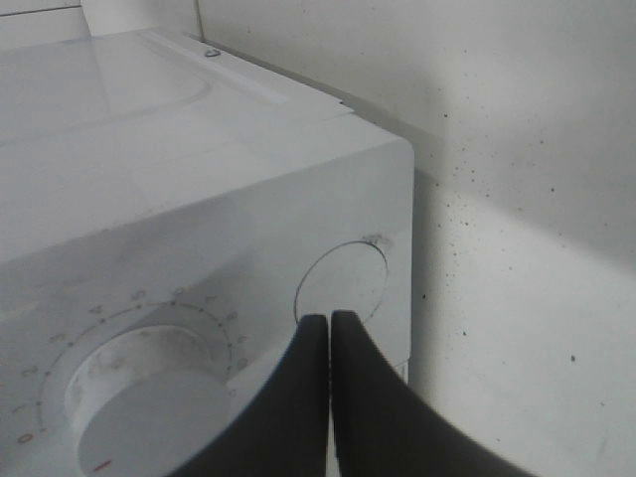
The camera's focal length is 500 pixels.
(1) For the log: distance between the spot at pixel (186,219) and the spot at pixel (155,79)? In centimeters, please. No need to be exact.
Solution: They're about 12 cm apart.
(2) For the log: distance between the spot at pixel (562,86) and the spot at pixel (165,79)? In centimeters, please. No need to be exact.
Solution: They're about 16 cm apart.
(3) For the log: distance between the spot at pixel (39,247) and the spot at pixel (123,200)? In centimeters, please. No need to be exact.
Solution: They're about 2 cm apart.
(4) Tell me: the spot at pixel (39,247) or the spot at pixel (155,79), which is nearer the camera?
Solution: The spot at pixel (39,247) is nearer.
